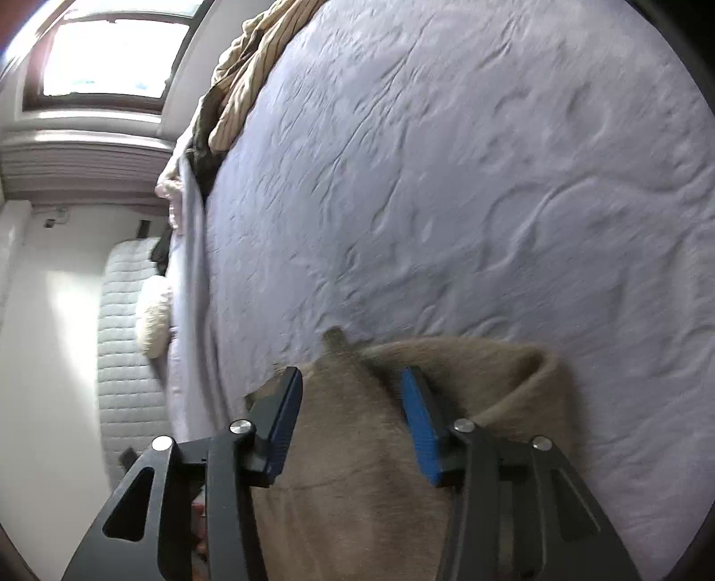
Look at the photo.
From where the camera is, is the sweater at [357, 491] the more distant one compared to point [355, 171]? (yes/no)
no

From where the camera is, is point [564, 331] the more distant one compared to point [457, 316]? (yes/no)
no

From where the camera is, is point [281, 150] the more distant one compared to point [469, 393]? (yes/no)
yes

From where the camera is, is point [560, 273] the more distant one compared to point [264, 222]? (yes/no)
no

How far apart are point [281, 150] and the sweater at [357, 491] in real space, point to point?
The real-world distance between point [281, 150] and the sweater at [357, 491] is approximately 31.1 cm.

